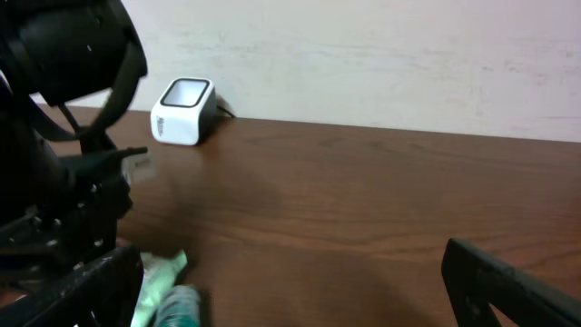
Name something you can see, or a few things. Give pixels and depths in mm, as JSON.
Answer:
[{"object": "scanner", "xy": [182, 111], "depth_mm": 484}]

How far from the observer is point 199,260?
0.980ft

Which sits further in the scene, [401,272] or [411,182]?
[411,182]

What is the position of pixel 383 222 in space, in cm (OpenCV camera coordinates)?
(11.4, 7.3, 35.2)

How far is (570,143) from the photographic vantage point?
54.6 centimetres

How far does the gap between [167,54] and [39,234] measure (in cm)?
49.6

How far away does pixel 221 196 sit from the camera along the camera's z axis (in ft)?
1.277

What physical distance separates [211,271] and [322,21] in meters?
0.436

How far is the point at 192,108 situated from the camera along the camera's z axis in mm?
487

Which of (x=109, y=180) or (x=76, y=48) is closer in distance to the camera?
(x=76, y=48)

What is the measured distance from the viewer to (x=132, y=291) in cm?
8.5

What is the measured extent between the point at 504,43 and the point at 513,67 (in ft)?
0.159

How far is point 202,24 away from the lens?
538 mm

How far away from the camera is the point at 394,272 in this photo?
0.954 ft

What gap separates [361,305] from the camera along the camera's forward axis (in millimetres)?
259

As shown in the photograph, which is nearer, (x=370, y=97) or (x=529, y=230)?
(x=529, y=230)

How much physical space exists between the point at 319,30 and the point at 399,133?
244mm

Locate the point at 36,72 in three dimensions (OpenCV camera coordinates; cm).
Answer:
(-12.3, -4.4, 14.3)
